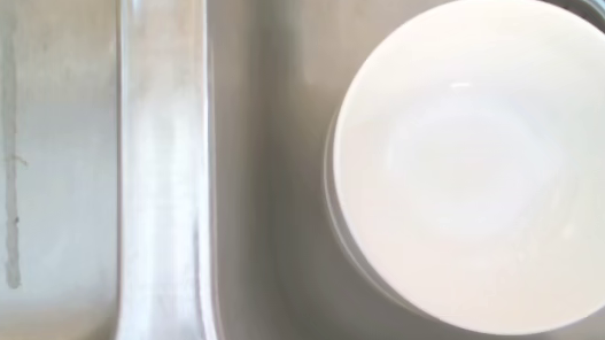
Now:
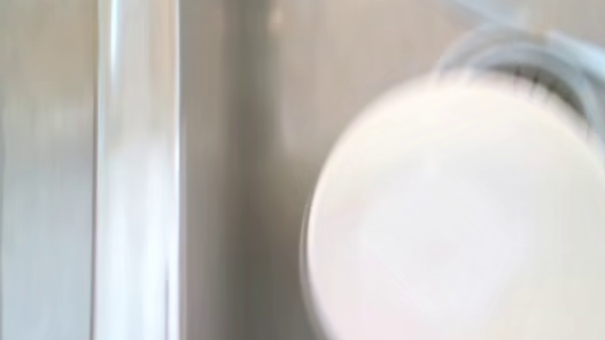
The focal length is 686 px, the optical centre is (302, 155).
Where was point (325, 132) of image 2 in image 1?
[344, 65]
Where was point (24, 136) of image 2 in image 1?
[36, 64]
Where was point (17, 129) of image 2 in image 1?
[29, 57]
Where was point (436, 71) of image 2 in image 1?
out of view
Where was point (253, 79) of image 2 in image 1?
[271, 9]
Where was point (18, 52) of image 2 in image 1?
out of view
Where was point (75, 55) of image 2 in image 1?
out of view
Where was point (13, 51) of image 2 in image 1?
out of view
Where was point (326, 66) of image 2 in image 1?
out of view
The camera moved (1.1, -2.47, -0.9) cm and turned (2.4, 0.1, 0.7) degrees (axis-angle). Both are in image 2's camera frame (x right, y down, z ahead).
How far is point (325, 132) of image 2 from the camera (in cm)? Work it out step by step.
Match in image 1: (344, 65)
Lens distortion: small
With the camera's turn undone = (344, 65) rotated by (-2.4, -0.1, -0.7) degrees = (342, 94)
Parallax in y = 94 - 132 = -38 px
Pixels from centre = 94 - 155 = -61 px
Depth = (focal length × move down - pixels from centre × move ahead) / parallax = (686 × (-2.47) - (-61) × (-0.9)) / (-38) = (-1694.42 - 54.9) / (-38) = -1749.32 / (-38) = 46.0 cm
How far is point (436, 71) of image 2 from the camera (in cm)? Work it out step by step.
Match in image 1: out of view, so can't triangulate
Depth ≈ 46.3 cm
